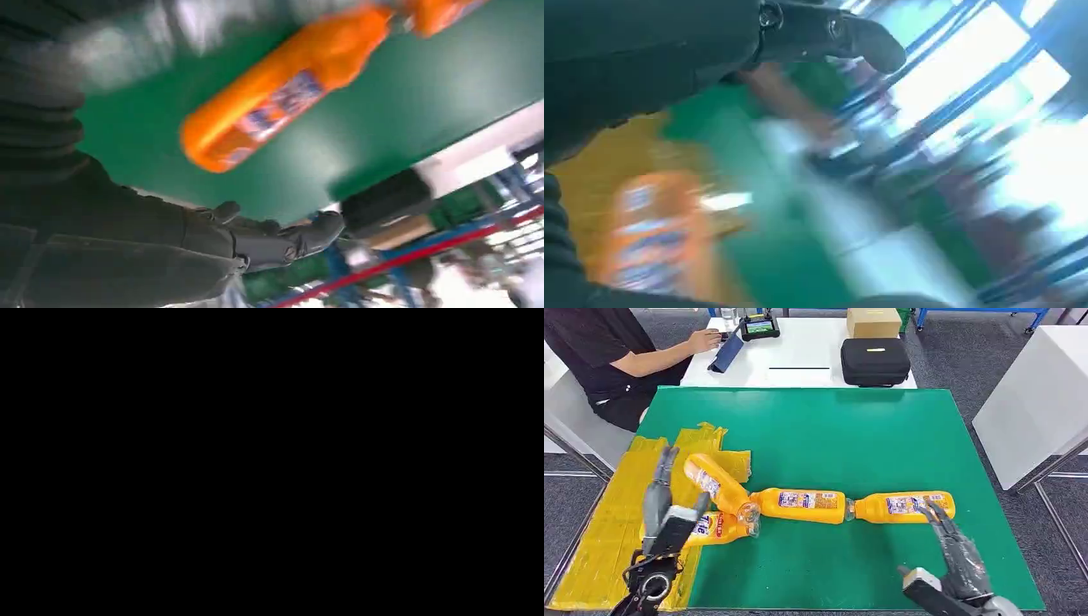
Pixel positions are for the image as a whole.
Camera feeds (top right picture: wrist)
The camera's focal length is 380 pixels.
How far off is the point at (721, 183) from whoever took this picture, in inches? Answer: 21.3 in.
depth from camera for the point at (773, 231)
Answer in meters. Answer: 0.566 m.
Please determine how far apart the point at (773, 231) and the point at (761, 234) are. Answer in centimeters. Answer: 3.2 cm.
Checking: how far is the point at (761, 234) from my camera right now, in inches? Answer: 21.2 in.
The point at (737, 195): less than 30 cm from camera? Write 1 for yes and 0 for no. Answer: 0
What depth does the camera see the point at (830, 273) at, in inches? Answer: 24.3 in.
